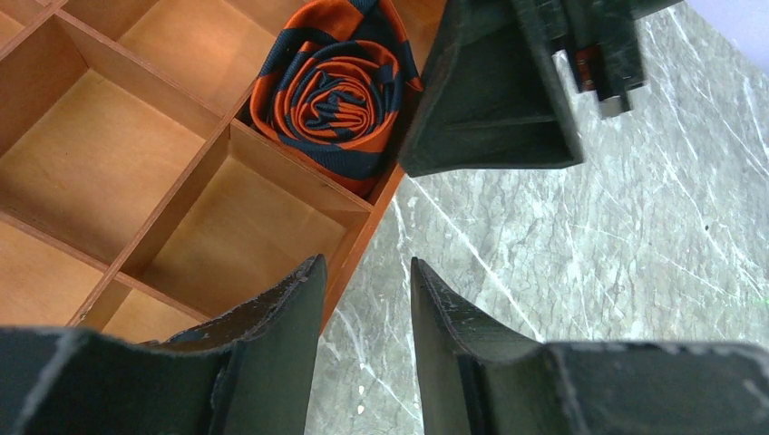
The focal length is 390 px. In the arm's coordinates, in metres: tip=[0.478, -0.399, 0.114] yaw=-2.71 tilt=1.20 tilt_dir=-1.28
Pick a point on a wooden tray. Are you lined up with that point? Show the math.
Wooden tray: at (164, 213)
Spot straight below the gripper: (341, 280)
Gap right in the picture ~ -0.080 m
Gap up in the picture ~ 0.026 m
Picture right, in the arm's axes = (cos(yaw), sin(yaw)) = (cos(-2.71), sin(-2.71)) = (-0.908, -0.418)
Picture up, in the arm's axes = (-sin(yaw), cos(yaw)) = (0.418, -0.908)
Move = gap right * picture right + gap up * picture up = -0.080 * (-0.908, -0.418) + 0.026 * (0.418, -0.908) = (0.084, 0.010) m
Target = tip + move = (0.478, -0.399) + (0.084, 0.010) = (0.562, -0.389) m
Length of the move = sqrt(0.084**2 + 0.010**2) = 0.085 m
Lined up (within 0.02 m)? 0.085 >= 0.02, so no
